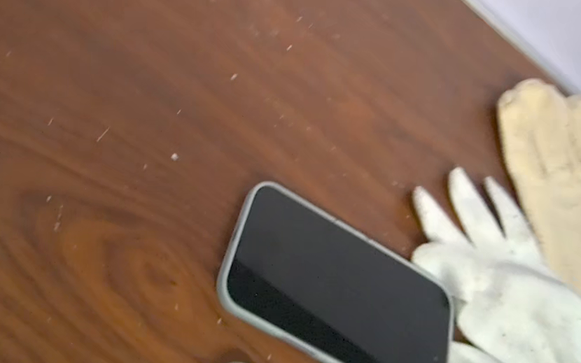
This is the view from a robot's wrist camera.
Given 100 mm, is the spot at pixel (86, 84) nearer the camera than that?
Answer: No
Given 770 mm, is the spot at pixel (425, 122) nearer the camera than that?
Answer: Yes
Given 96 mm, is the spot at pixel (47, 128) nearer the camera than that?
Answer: No
